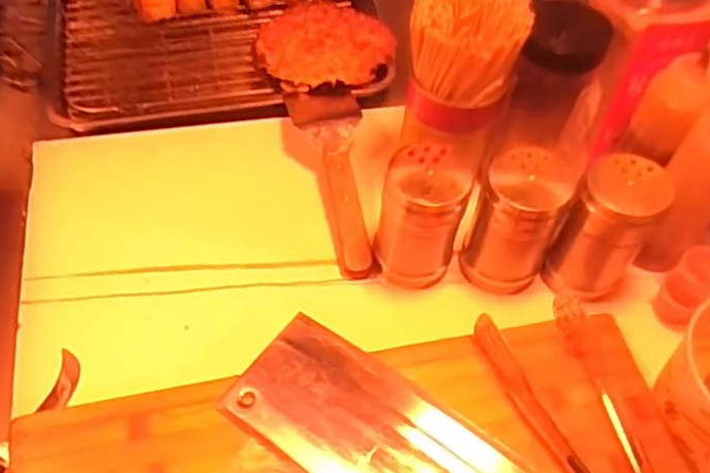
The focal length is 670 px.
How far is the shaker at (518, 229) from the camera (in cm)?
51.7
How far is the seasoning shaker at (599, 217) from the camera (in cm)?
50.6
